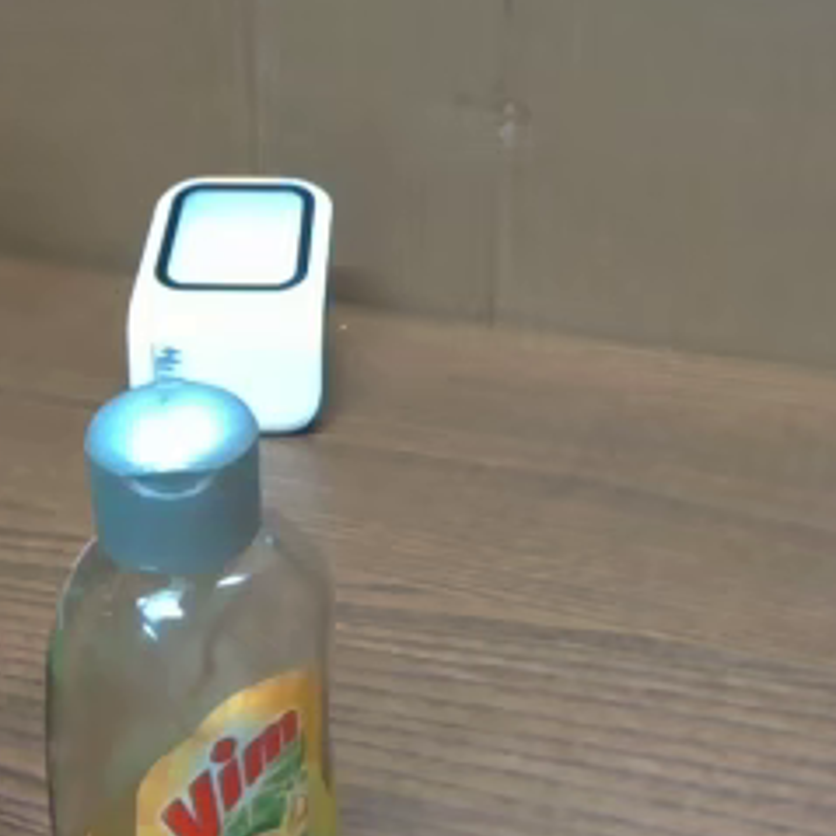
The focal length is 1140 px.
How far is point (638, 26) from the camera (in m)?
0.56
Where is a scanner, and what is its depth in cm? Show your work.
Pixel: (236, 295)
Edges: (131, 301), (327, 309)
Apparent size = sqrt((327 - 131)^2 + (309 - 301)^2) = 196 px
Real size: about 9.0 cm
Distance from the camera = focal length * real size / apparent size = 1140 * 9.0 / 196 = 52.3 cm
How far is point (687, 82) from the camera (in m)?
0.57
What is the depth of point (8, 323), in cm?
64.9
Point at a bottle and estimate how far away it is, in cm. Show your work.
Pixel: (194, 715)
Edges: (47, 681), (327, 672)
Apparent size = sqrt((327 - 47)^2 + (681 - 672)^2) = 280 px
Real size: about 5.4 cm
Distance from the camera = focal length * real size / apparent size = 1140 * 5.4 / 280 = 22.0 cm
